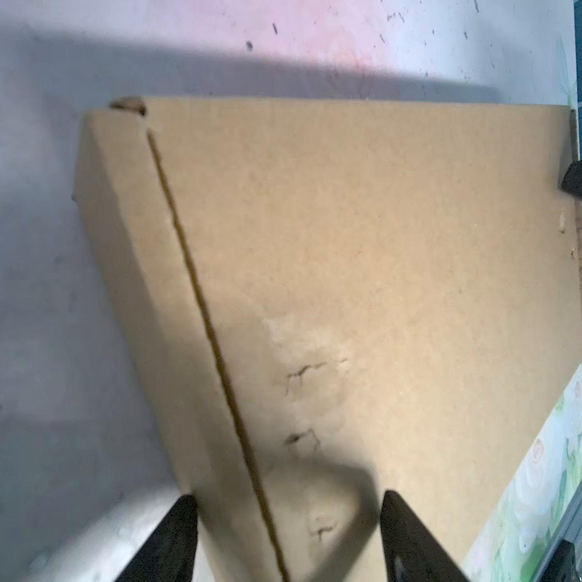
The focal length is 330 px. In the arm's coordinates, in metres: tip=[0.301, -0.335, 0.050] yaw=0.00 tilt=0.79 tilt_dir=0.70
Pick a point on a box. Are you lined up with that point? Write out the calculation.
Box: at (339, 253)
Going straight down, the gripper lands at: (282, 507)
Gap right in the image ≈ 0.011 m
Gap up in the image ≈ 0.068 m
Image right, in the arm's axes = (cos(yaw), sin(yaw)) = (cos(0.00), sin(0.00)) = (1.000, 0.000)
Image up, in the arm's axes = (-sin(yaw), cos(yaw)) = (0.000, 1.000)
Move = gap right × image right + gap up × image up = 0.011 × (1.000, 0.000) + 0.068 × (0.000, 1.000) = (0.011, 0.068) m
Goal = tip + move = (0.301, -0.335) + (0.011, 0.068) = (0.312, -0.267) m
Length of the move = √(0.011² + 0.068²) = 0.069 m
Lined up (within 0.02 m)? 0.069 ≥ 0.02, so no
